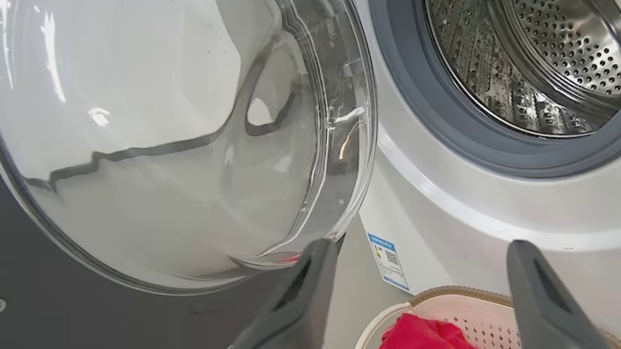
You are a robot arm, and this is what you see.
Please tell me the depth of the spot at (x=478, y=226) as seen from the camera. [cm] about 48.1 cm
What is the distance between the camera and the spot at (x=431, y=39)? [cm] about 52.9 cm
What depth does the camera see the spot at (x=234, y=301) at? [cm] about 36.0 cm
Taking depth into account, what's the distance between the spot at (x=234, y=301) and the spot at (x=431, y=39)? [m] about 0.378 m
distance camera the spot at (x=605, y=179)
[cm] about 34.2 cm
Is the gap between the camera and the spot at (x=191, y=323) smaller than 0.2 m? no
